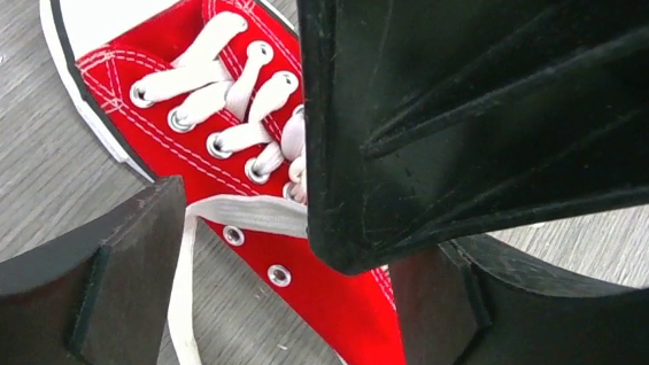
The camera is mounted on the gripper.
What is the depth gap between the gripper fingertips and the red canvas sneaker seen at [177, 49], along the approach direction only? 60 mm
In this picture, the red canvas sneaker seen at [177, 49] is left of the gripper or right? left
